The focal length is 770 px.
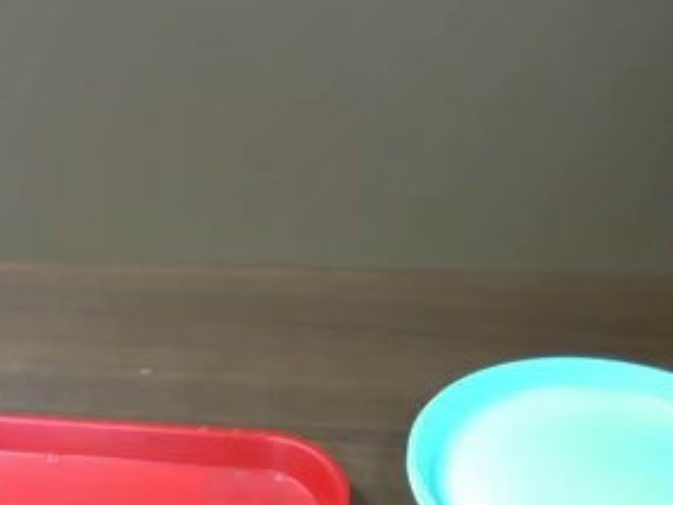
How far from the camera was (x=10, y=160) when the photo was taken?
61.1 cm

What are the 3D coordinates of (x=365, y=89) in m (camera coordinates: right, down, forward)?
(0.020, -0.119, 0.575)

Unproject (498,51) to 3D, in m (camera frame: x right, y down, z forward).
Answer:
(0.114, -0.142, 0.560)

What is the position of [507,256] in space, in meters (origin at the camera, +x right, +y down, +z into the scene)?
(0.135, 0.004, 0.620)

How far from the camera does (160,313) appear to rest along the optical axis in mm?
558

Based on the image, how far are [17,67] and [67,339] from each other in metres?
0.22

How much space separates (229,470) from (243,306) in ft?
0.62

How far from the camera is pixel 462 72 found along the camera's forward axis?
0.57 metres

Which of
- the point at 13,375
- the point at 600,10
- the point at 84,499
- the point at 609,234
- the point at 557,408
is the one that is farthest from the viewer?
the point at 609,234

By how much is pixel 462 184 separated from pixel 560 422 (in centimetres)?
23.2

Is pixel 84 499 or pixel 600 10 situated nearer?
pixel 84 499

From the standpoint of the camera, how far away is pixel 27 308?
562 millimetres

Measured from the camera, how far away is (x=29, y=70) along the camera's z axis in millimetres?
582

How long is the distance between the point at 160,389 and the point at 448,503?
0.639ft

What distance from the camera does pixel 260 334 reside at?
528mm

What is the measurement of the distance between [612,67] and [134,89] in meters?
0.35

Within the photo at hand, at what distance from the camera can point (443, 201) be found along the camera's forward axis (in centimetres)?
60.5

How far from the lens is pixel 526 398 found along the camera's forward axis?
16.94 inches

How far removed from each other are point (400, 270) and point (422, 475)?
280 mm

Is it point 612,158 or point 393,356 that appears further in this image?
point 612,158

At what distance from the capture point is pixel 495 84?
22.39 inches

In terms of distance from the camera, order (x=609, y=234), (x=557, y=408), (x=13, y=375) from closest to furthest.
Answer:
(x=557, y=408) → (x=13, y=375) → (x=609, y=234)

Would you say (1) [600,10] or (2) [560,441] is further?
(1) [600,10]
